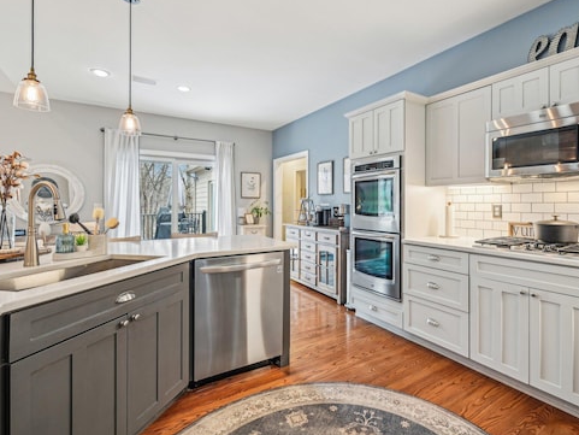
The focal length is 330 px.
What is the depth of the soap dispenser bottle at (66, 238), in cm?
182.4
